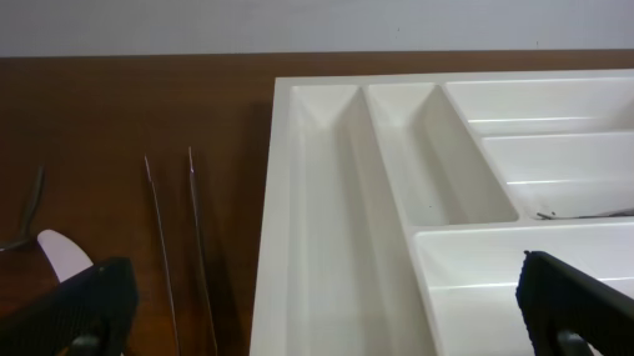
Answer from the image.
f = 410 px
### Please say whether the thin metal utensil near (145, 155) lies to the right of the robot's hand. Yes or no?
No.

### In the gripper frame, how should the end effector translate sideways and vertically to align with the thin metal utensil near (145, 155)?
183 mm to the left and 124 mm down.

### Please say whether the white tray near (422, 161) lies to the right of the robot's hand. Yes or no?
Yes.

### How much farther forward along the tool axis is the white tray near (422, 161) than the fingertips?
264 mm.

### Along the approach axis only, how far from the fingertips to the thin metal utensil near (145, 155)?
276 mm.

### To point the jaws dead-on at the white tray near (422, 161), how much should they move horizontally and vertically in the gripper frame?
87 mm to the right and 123 mm down.

